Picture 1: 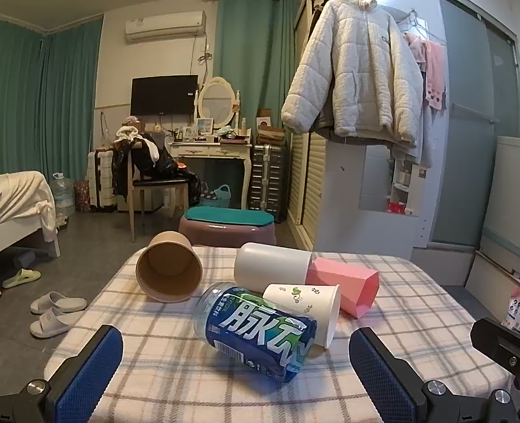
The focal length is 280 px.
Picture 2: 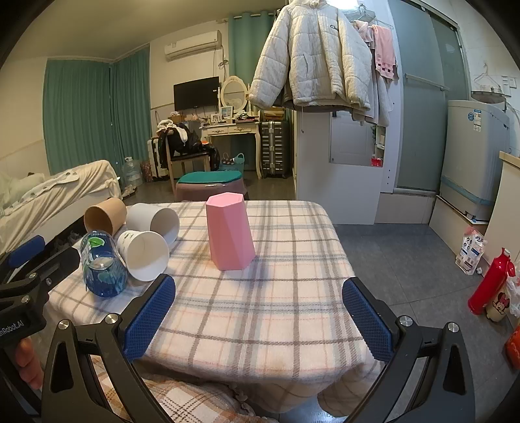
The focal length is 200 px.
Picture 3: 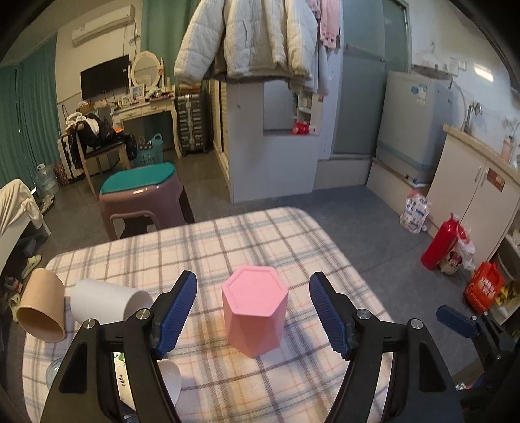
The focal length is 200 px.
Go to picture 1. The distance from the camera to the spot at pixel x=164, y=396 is 0.2 m.
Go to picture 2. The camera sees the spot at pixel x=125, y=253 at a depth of 0.2 m.
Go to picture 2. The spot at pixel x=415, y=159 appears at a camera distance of 1.1 m.
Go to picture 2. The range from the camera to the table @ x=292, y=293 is 0.2 m.
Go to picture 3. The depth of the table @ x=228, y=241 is 0.3 m.
